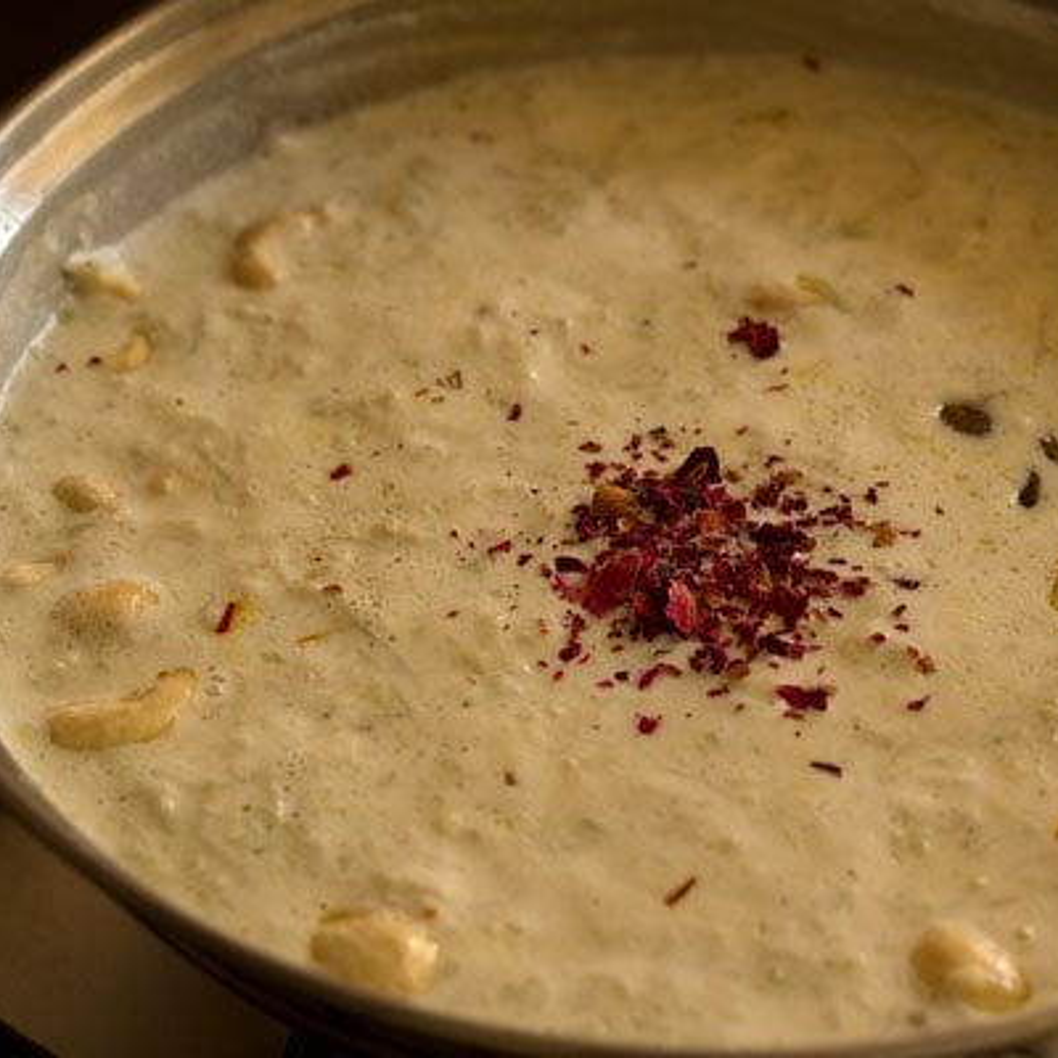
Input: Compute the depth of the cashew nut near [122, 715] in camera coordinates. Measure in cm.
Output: 53.0 cm
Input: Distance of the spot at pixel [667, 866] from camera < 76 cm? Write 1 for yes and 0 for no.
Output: 1
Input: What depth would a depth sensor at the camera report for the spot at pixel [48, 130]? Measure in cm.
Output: 58.6 cm
